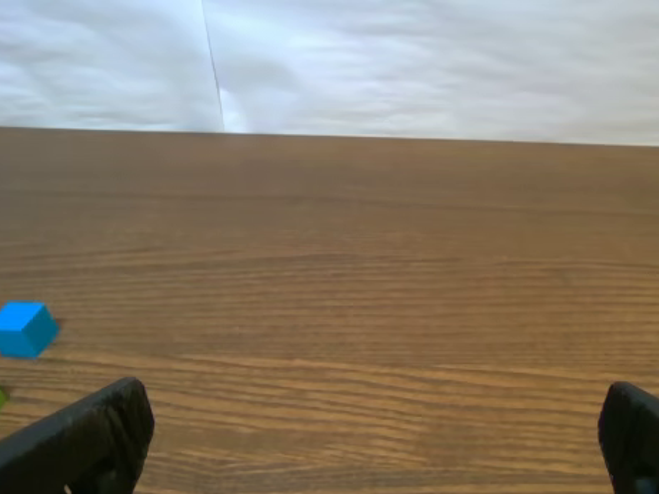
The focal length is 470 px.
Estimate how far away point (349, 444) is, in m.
0.267
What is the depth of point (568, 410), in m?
0.286
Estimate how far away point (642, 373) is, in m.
0.309
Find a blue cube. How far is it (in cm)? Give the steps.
Location: (22, 329)
Endpoints: (0, 352), (45, 307)
Size in pixels = sqrt((45 - 0)^2 + (352 - 307)^2) = 64 px
Physical size: about 4.1 cm
Distance from the camera = focal length * physical size / size in pixels = 470 * 4.1 / 64 = 30.1 cm
